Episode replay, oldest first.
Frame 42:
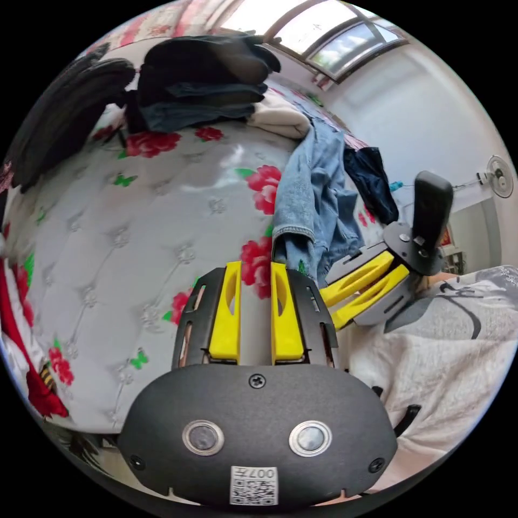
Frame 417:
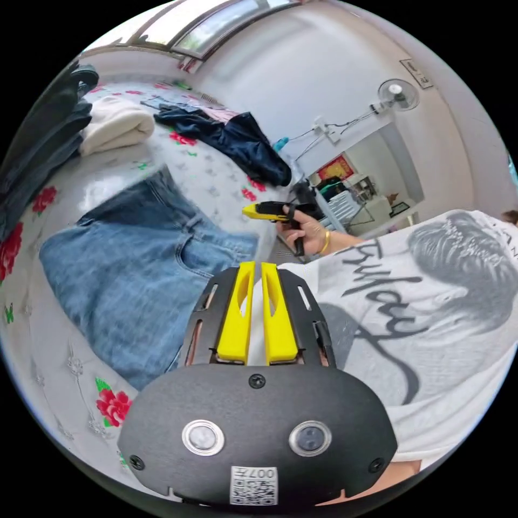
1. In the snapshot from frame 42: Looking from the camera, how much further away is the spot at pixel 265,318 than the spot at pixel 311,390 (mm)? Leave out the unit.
204
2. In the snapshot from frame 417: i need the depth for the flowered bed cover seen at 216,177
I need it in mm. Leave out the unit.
484
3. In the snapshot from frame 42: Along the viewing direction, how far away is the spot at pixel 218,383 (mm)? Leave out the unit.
44
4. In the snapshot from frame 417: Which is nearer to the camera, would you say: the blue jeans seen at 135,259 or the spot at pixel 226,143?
blue jeans seen at 135,259
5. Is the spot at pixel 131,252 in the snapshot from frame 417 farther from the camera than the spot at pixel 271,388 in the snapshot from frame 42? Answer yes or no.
yes
